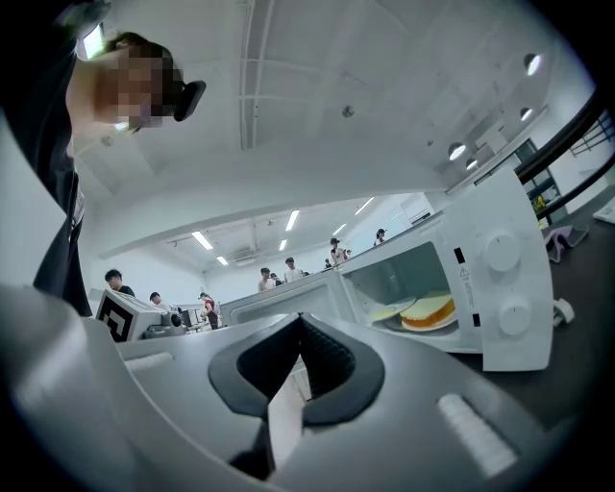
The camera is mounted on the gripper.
Prompt: Measure the straight-line distance from the spot at [380, 116] to the spot at [349, 126].
[A] 0.71 meters [B] 0.49 meters
Response: A

Prompt: which is deeper the spot at [291, 197] or the spot at [433, 178]
[A] the spot at [291, 197] [B] the spot at [433, 178]
Response: B

Prompt: How far is the spot at [380, 116] from me, looking through this camera?
[A] 2.20 meters [B] 0.54 meters [C] 0.86 meters [D] 1.38 meters
Response: A

Prompt: What is the Euclidean distance between the spot at [207, 186] and the spot at [262, 208]?
[A] 0.42 meters [B] 0.91 meters
Response: B

Prompt: Which object has the greater depth, the spot at [368, 152] or the spot at [349, 126]?
[A] the spot at [349, 126] [B] the spot at [368, 152]
Response: B

